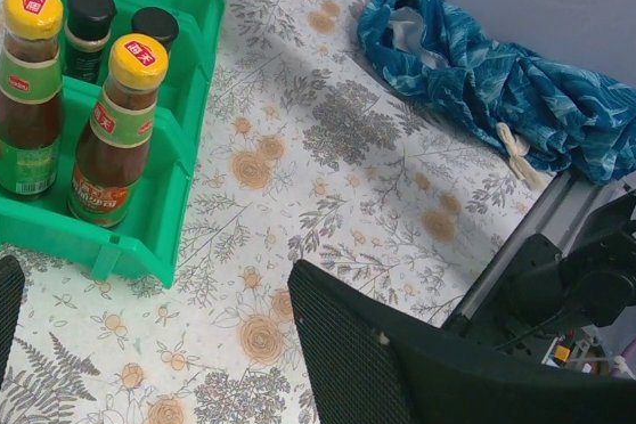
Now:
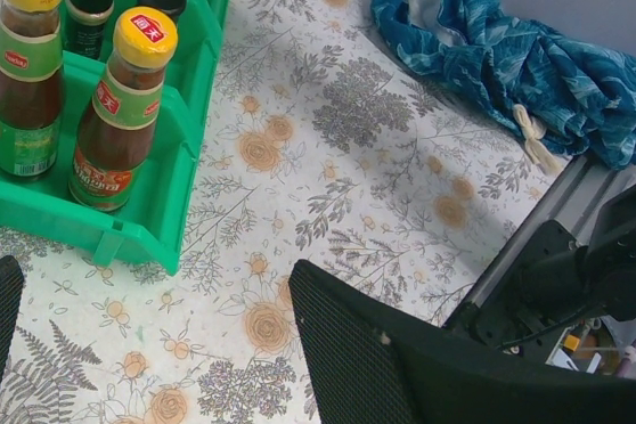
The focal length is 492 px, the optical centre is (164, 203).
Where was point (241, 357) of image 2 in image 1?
[236, 368]
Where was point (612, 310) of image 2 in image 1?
[592, 315]
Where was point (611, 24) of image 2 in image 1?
[586, 46]
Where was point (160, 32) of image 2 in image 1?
[151, 56]
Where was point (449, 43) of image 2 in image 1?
[432, 66]
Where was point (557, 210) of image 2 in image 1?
[543, 224]
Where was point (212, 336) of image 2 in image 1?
[208, 348]
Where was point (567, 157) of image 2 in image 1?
[551, 173]
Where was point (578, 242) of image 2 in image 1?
[564, 254]
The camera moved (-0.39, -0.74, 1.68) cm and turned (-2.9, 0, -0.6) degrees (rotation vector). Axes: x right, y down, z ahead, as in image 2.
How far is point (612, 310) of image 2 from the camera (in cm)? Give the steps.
Same point in image 1: (592, 315)
Lens distortion: too large to triangulate
Depth by eye ≈ 40.5 cm
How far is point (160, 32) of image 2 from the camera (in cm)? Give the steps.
Same point in image 1: (151, 56)
Lens distortion: small
Without the rotation = (151, 56) rotated by (2.9, 0, 0.6) degrees = (152, 28)
Shift in x = 152 - 160 = -8 px, too small to triangulate
Depth by eye ≈ 25.2 cm
